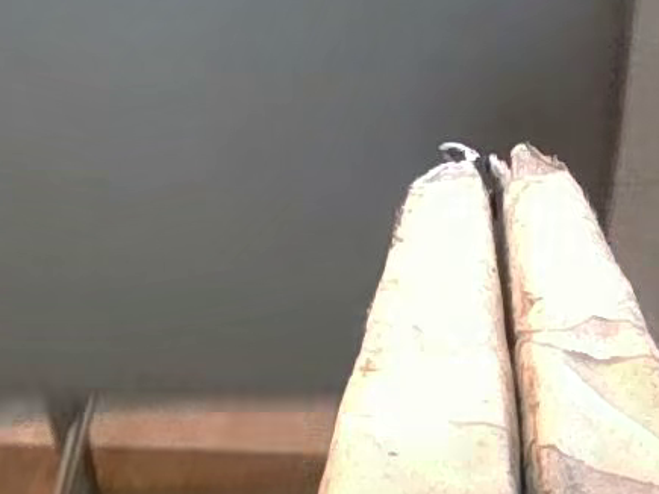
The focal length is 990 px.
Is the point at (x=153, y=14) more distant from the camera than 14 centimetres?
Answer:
yep
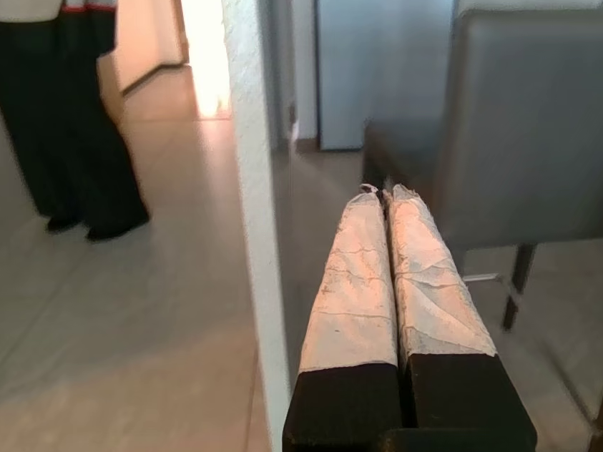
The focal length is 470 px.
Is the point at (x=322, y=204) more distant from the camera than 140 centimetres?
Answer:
yep
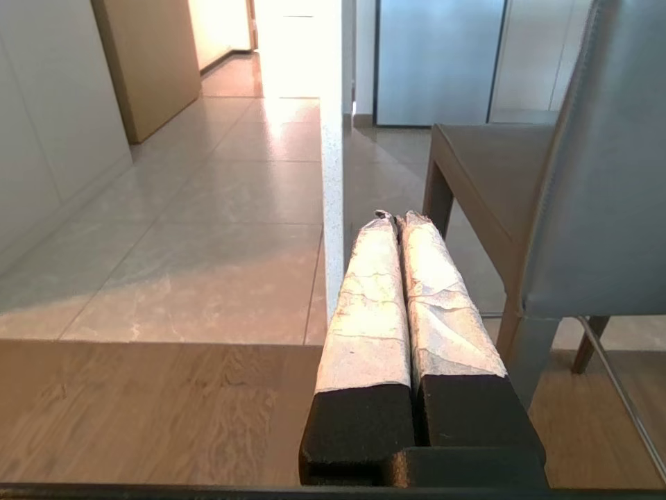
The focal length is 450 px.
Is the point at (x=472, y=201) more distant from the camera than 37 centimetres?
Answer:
yep
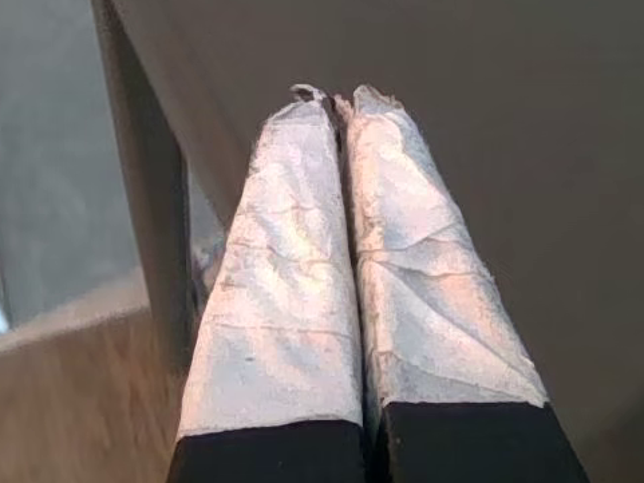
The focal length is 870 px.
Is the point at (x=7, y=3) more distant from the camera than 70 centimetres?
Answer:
yep
